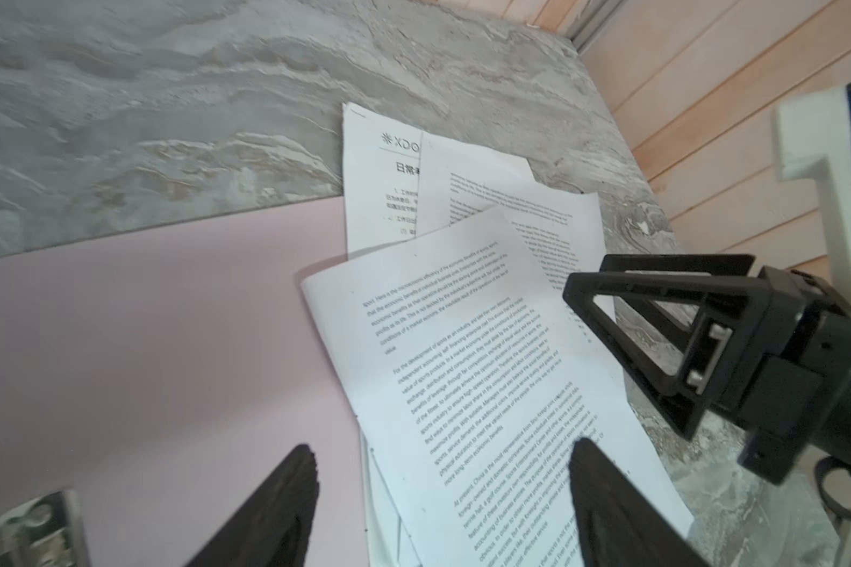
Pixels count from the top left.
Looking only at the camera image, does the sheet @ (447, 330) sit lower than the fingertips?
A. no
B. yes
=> A
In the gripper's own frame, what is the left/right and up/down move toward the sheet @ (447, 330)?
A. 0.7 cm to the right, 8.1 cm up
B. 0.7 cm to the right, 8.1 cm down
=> B
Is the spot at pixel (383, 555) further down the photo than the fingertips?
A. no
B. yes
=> B
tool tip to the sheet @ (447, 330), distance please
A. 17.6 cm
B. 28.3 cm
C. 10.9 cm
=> A
